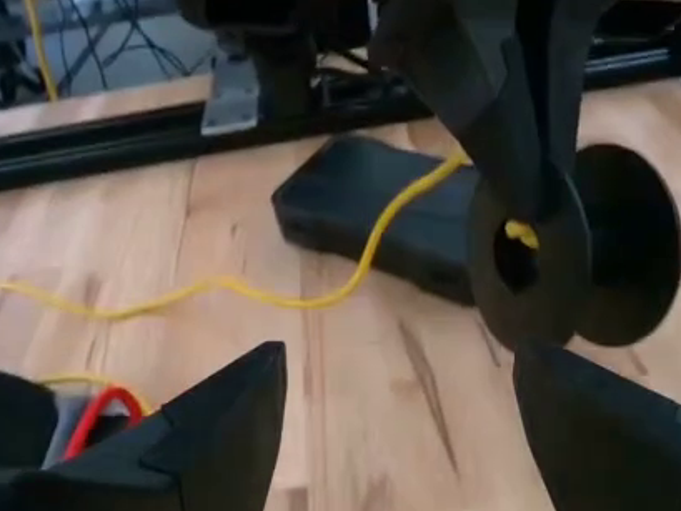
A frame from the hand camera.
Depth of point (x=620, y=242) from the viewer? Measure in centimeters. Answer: 16.3 centimetres
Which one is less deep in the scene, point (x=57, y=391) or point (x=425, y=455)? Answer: Point (x=425, y=455)
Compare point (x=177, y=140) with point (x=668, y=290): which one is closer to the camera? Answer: Point (x=668, y=290)
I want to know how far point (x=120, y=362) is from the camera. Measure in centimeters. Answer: 32.9 centimetres
